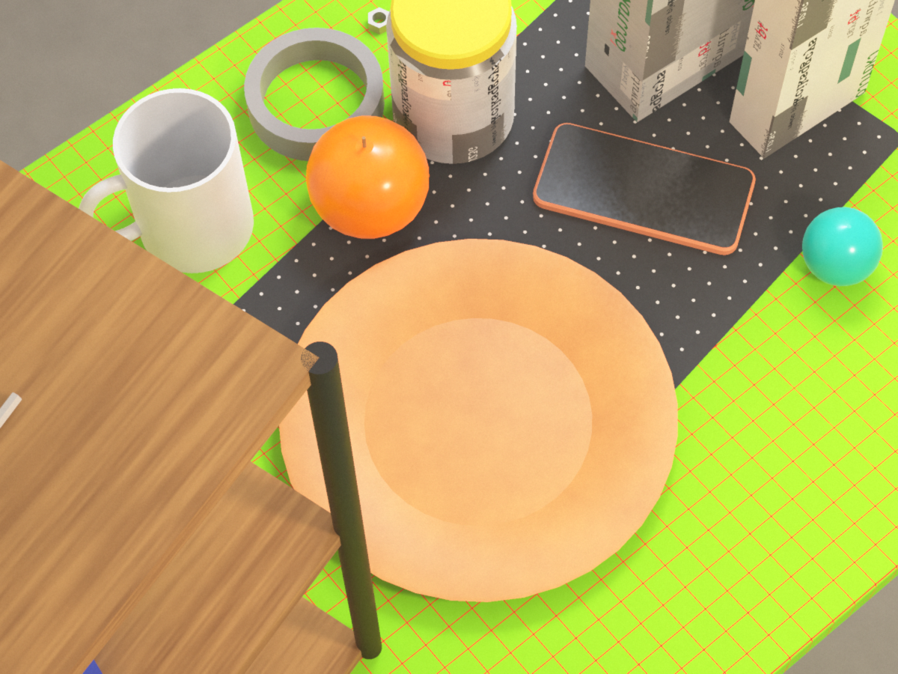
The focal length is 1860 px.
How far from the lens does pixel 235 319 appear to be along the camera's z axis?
0.802 meters

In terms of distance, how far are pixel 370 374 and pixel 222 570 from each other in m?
0.296

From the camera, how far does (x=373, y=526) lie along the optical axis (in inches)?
46.14

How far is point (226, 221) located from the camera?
1234mm

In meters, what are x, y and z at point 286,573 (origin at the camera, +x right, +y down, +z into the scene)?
(-0.084, 0.121, 0.954)

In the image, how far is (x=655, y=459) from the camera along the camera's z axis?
1.187m

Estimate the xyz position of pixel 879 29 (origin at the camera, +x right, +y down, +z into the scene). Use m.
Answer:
(0.291, -0.208, 1.257)

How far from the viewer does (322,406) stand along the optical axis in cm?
81.8

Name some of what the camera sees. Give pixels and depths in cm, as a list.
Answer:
- nut [378, 16]: 136.4 cm
- ball [842, 246]: 121.6 cm

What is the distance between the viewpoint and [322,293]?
4.141 ft

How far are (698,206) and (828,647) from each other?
763mm

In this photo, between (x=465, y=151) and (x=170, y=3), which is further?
(x=170, y=3)

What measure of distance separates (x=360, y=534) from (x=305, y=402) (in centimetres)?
25.7

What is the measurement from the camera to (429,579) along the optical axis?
1152mm

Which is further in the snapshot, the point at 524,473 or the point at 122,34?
the point at 122,34

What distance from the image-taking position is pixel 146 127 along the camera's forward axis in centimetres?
123.3

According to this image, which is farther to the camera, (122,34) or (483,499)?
(122,34)

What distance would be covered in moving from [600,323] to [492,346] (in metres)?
0.074
